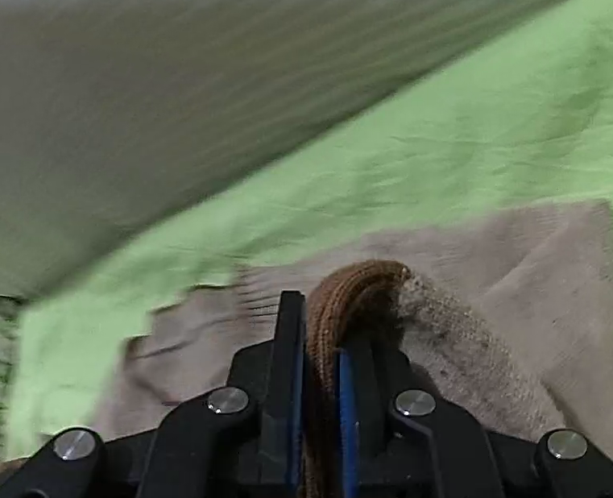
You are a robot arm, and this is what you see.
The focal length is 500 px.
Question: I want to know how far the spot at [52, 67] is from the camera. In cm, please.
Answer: 23.7 cm.

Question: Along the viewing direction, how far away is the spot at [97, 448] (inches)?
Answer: 2.7 in.

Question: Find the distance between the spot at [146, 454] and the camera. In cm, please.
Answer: 7.3 cm.

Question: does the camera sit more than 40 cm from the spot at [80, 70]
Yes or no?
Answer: No.

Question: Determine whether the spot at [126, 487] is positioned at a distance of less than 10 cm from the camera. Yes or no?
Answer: Yes.

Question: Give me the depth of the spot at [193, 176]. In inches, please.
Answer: 12.3 in.

